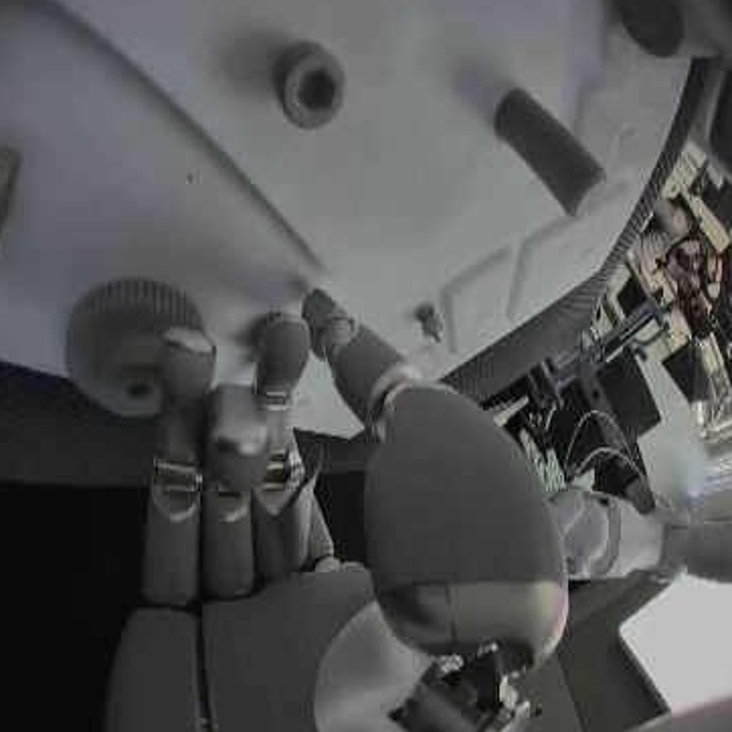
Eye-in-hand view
### What distance separates point (x=225, y=360) from the camera?
about 5.1 inches

### What's the z-distance of point (x=472, y=348) from the camera?
about 11.6 inches

### Is the distance from the camera to point (x=379, y=136) greater than the distance to point (x=294, y=294)?
no

### Estimate depth: point (x=512, y=170).
about 4.3 inches

### depth of point (x=302, y=255)
about 4.2 inches

### Please report the distance between the lens and point (x=494, y=154).
about 3.6 inches

